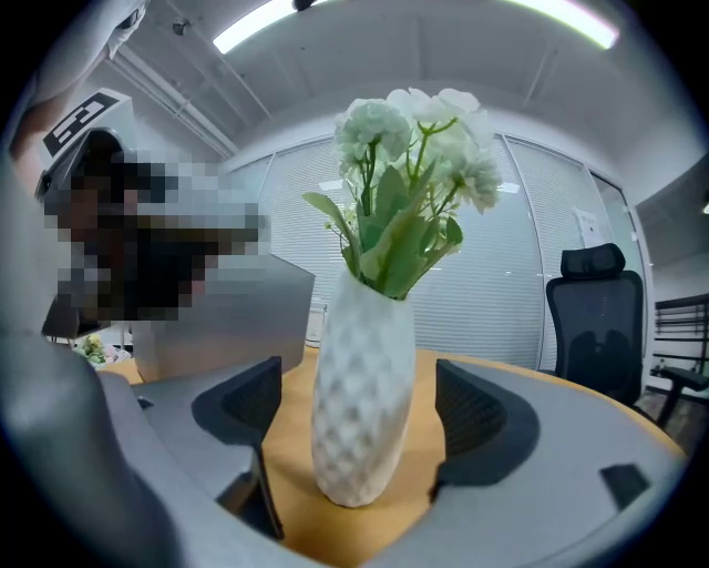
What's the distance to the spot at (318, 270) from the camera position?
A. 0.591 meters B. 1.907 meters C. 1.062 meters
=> C
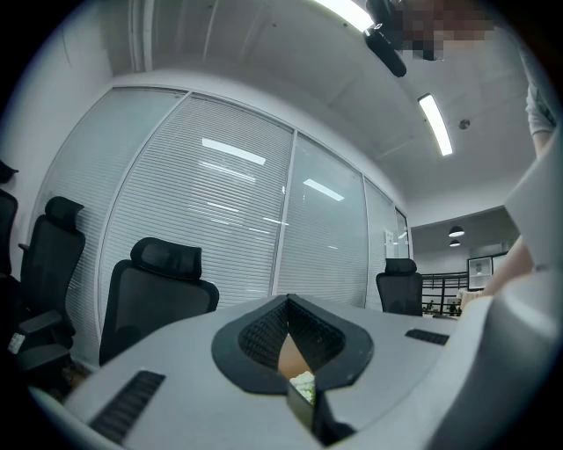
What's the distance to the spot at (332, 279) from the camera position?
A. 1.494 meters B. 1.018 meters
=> B
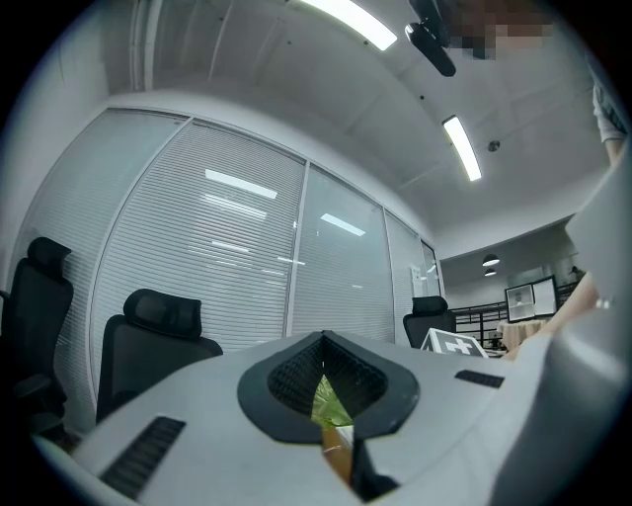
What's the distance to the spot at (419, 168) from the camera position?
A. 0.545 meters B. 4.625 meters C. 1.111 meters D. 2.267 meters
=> D
